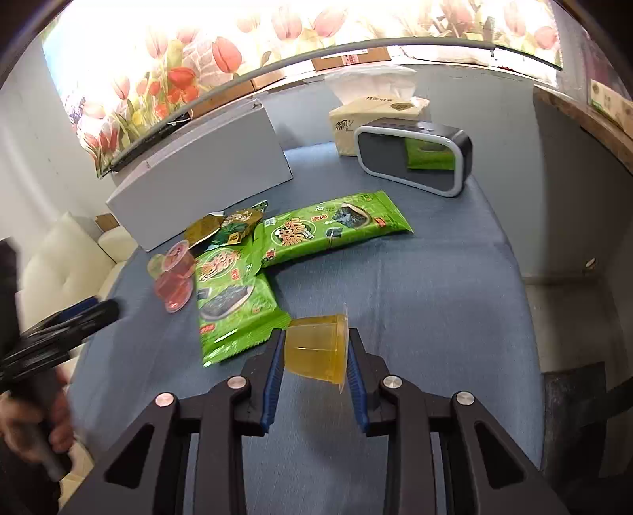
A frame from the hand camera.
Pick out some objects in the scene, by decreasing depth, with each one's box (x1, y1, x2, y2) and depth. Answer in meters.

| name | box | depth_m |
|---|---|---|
| cardboard box | [190, 69, 285, 118] | 0.483 |
| white box | [106, 100, 292, 251] | 0.297 |
| cardboard box | [329, 97, 431, 156] | 0.294 |
| green snack package | [207, 200, 268, 250] | 0.255 |
| pink jelly cup | [162, 240, 195, 278] | 0.247 |
| pink jelly cup | [154, 271, 193, 313] | 0.238 |
| green snack package | [254, 191, 413, 267] | 0.221 |
| green snack package | [405, 138, 455, 171] | 0.215 |
| black digital alarm clock | [354, 118, 472, 197] | 0.208 |
| green snack package | [195, 237, 291, 366] | 0.191 |

